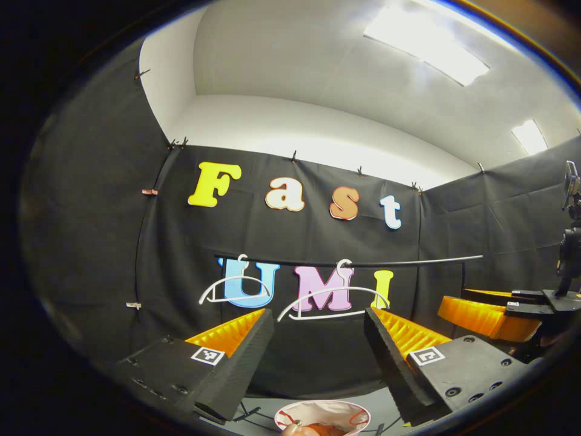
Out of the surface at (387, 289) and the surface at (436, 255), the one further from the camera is the surface at (387, 289).
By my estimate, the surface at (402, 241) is 1.18 m from the camera.
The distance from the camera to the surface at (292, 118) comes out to 1.97 m.
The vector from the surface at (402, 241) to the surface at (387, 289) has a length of 0.40 m.
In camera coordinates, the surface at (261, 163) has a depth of 1.29 m.
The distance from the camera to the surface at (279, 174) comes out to 1.28 m.
